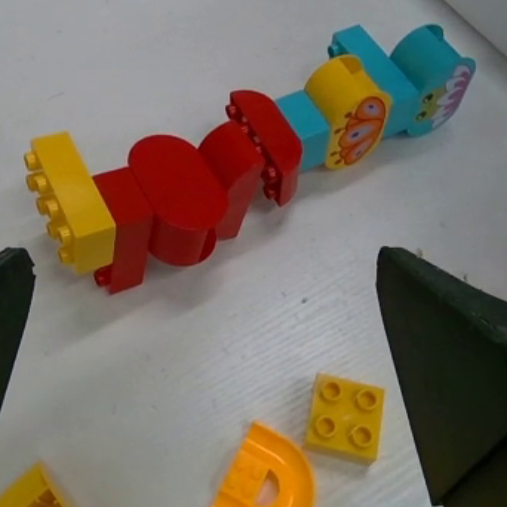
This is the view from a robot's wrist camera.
[request] Pushing the red block at (x=120, y=191) leftward: does that bring it nearer the image centre?
[reply] no
[request] Is the pixel column number of the yellow brick at (x=344, y=424) higher than that of the image's centre column?
[reply] yes
[request] If a card slides sideways across the lens and the red block at (x=120, y=191) is still visible after the yellow brick at (x=344, y=424) is hidden, which side did the card come from, left or right?
[reply] right
